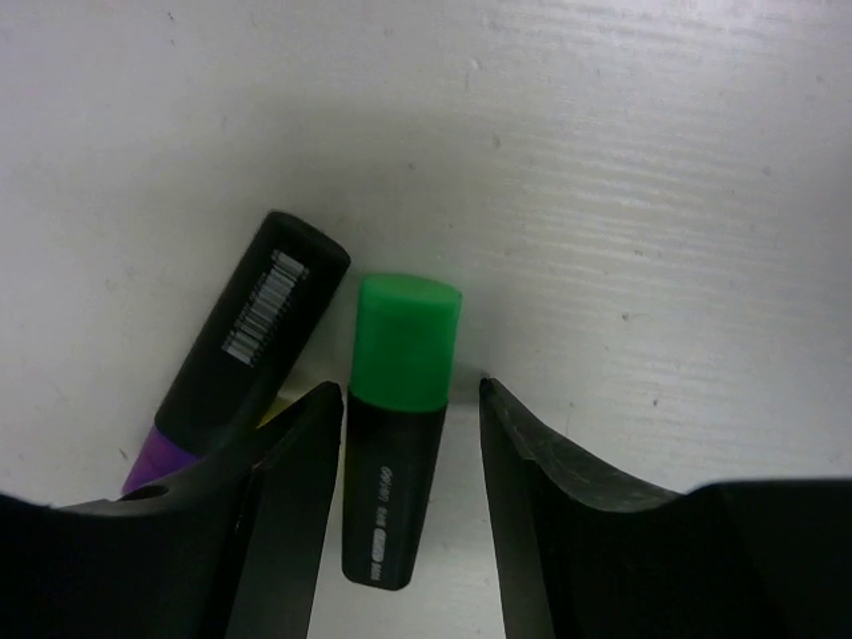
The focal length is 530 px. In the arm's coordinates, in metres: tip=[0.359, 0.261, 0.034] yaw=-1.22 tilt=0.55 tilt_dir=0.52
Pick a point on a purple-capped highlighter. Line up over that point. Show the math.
Purple-capped highlighter: pixel (276, 296)
Spot straight below the gripper: (410, 391)
Offset right in the image ≈ -0.032 m
Offset up in the image ≈ 0.030 m
Image right, in the arm's axes = (cos(yaw), sin(yaw)) = (cos(-1.22), sin(-1.22)) = (0.344, -0.939)
Image up, in the arm's axes = (-sin(yaw), cos(yaw)) = (0.939, 0.344)
Move = offset right × image right + offset up × image up = -0.032 × (0.344, -0.939) + 0.030 × (0.939, 0.344) = (0.017, 0.040) m
New position = tip + move = (0.359, 0.261) + (0.017, 0.040) = (0.376, 0.301) m
Length of the move = √(0.017² + 0.040²) = 0.043 m
Lined up before moving (within 0.02 m)? 0.043 ≥ 0.02, so no
